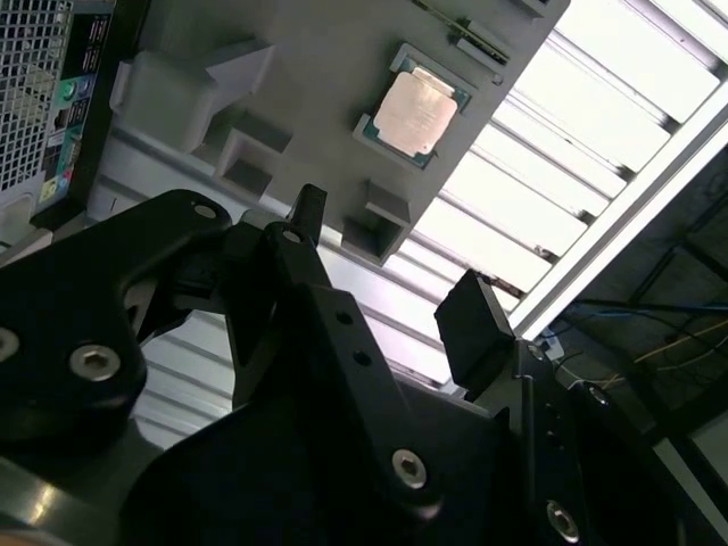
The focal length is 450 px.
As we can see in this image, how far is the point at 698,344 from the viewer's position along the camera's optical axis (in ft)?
4.535

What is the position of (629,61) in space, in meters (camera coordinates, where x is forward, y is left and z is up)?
(0.283, -0.170, 0.133)

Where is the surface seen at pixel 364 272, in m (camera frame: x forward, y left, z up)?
(0.366, -0.002, -0.001)

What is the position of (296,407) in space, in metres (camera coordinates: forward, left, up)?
(0.075, 0.011, -0.023)

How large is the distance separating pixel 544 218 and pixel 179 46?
278 millimetres

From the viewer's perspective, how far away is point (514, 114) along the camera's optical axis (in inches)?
11.84

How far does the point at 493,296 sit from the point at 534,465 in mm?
71

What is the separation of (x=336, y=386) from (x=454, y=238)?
0.955 feet

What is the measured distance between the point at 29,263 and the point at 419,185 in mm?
275

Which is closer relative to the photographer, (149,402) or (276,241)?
(276,241)

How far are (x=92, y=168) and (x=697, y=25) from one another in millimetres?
401

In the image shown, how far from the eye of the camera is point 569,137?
12.13 inches

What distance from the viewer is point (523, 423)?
0.085 metres

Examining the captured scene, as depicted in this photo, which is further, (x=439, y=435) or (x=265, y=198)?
(x=265, y=198)

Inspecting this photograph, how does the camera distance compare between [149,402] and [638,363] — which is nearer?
[149,402]

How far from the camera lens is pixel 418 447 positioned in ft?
0.214

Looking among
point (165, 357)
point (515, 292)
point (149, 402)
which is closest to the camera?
point (515, 292)

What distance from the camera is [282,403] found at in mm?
75

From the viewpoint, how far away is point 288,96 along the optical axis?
292mm

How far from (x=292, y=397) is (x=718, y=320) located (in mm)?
1661

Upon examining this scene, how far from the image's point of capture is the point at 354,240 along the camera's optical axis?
31.0cm

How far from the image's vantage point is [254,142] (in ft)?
0.887

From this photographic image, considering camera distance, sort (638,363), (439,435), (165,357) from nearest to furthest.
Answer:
(439,435) → (165,357) → (638,363)
